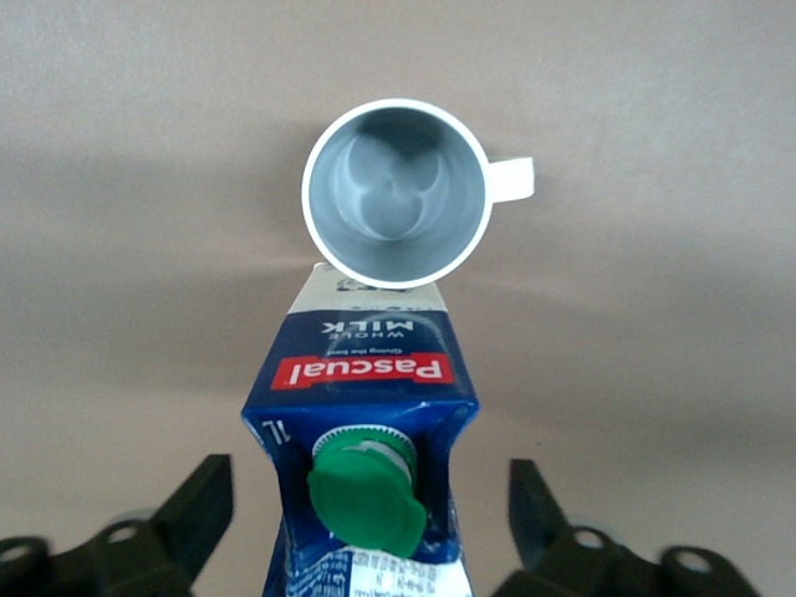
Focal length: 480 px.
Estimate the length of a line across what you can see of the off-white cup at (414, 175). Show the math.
Physical span ≈ 8.2 cm
Endpoints: (328, 261), (465, 126)
Span in pixels = sqrt((465 - 328)^2 + (261 - 126)^2) = 192 px
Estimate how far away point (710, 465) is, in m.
0.376
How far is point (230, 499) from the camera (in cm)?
15.2
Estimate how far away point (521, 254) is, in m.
0.317
